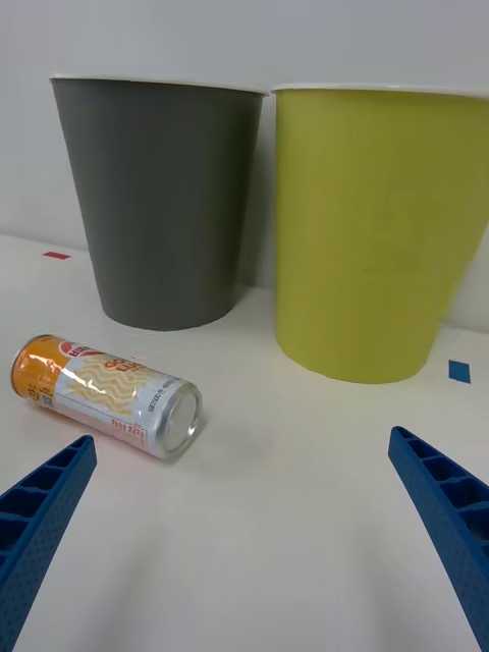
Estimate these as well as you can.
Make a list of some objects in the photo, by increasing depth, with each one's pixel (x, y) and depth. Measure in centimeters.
1. orange and white can: [157, 413], 24.4 cm
2. yellow-green cup: [382, 196], 27.6 cm
3. dark gray cup: [161, 171], 33.7 cm

